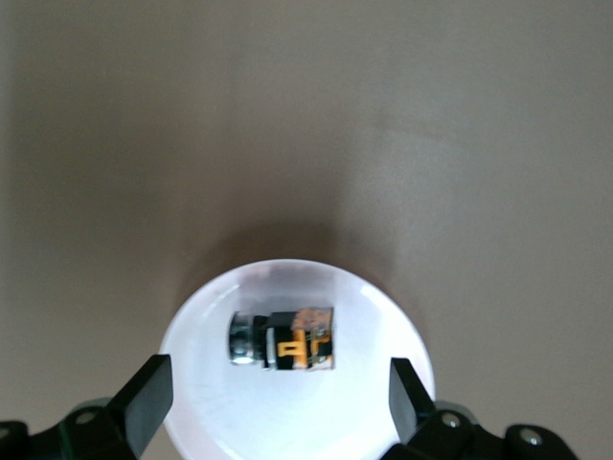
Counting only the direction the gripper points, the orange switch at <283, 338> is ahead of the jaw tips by 0.057 meters.
